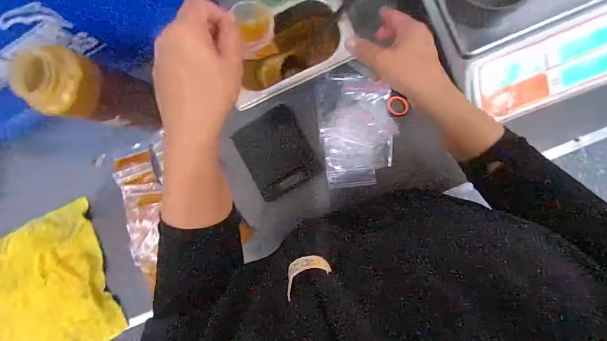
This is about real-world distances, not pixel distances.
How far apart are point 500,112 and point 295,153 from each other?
290mm

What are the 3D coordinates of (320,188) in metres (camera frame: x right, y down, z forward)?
(0.027, 0.029, 0.534)

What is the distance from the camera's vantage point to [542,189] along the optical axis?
323mm

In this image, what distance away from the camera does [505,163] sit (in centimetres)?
34.4

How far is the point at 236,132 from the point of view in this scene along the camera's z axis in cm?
52.9

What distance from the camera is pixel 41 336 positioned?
62.0 centimetres

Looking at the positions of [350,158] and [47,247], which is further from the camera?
[47,247]

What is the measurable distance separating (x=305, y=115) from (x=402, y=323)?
0.321 m

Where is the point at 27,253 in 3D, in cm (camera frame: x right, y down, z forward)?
(-51.8, 15.6, 63.2)

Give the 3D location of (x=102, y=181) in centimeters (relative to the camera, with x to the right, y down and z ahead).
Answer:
(-36.6, 1.9, 61.2)

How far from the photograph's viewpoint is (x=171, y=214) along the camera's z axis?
283 mm

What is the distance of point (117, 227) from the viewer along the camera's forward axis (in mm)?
617

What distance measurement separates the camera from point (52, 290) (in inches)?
24.29

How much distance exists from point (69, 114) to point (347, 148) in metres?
0.374

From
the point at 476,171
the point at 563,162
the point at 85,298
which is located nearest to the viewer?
the point at 476,171

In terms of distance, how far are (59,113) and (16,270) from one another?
0.420 meters

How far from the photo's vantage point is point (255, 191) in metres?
0.538

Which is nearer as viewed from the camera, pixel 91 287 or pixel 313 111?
pixel 313 111

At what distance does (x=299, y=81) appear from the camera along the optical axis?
455 millimetres

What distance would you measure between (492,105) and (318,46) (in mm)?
256

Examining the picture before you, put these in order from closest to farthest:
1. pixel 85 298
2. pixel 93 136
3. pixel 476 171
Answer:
1. pixel 476 171
2. pixel 85 298
3. pixel 93 136

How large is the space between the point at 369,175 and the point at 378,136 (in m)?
0.061

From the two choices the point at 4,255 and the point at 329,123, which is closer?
the point at 329,123
